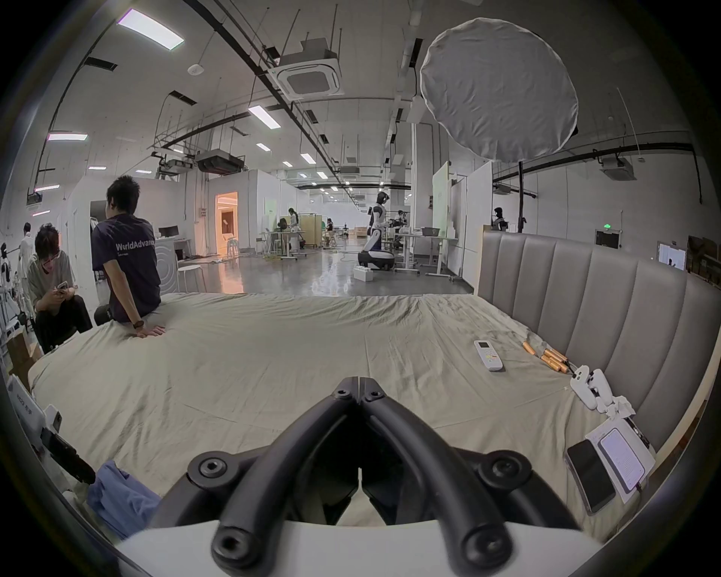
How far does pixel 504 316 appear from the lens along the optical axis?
2.428 feet

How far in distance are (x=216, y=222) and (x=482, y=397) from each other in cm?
841.1

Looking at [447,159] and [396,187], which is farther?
[396,187]

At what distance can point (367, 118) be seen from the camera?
212.28 inches

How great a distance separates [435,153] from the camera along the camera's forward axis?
5063 mm

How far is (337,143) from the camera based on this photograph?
648.3 cm

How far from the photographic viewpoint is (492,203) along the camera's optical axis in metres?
2.144

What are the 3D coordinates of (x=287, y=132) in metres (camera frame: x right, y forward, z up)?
(-2.440, 5.539, 5.164)

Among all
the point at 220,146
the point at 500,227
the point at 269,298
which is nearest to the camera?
the point at 269,298

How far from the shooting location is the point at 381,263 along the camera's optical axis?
403.7 cm

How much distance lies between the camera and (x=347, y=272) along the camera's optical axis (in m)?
3.972

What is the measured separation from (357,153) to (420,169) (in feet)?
9.008

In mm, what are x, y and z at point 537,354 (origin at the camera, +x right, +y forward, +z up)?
(534, 478, -200)

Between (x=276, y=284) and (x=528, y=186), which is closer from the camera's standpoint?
(x=276, y=284)

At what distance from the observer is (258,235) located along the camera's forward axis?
6495 millimetres

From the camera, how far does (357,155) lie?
21.984ft

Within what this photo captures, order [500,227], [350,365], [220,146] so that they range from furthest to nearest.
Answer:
[220,146], [500,227], [350,365]

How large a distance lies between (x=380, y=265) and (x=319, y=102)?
17.817 feet

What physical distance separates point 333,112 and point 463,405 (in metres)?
7.710

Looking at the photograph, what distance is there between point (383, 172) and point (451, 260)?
4541 mm

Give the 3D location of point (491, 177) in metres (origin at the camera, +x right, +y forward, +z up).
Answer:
(1.594, 2.047, 1.359)

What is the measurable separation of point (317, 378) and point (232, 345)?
312mm

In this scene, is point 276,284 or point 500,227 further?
point 500,227
